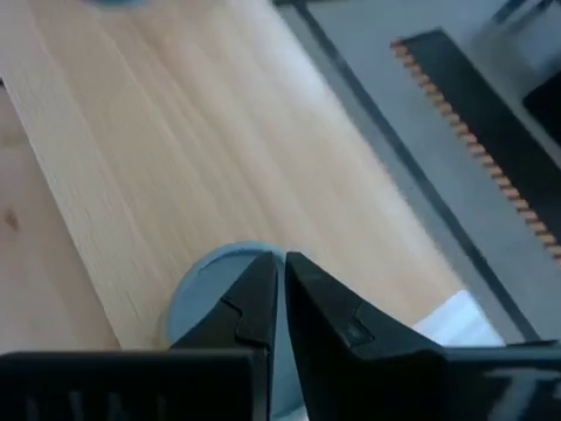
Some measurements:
The point at [205, 335] nearer to the lens than the point at [55, 325]? Answer yes or no.
yes

What's the z-distance of the point at [91, 26] from the camera in inches? Write numbers in words.
nine inches

Where along the depth axis is the point at [461, 156], counting from the camera in inches? Write numbers in words.
sixty-nine inches

Estimate how far from the lens the point at [9, 70] is. I need it in inches. Write numbers in words.
eight inches

Please compute the straight-line distance between the point at [547, 112] and the point at [9, 70]. I need it in inches. Write numbers in words.
ninety-nine inches

